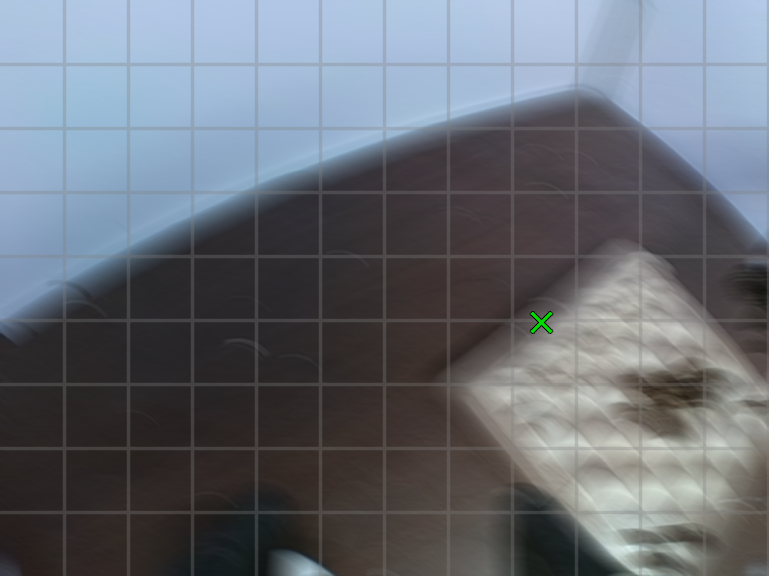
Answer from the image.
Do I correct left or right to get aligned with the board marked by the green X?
Right for the board marked by the green X.

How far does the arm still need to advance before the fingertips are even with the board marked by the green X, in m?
The board marked by the green X is 0.261 m ahead.

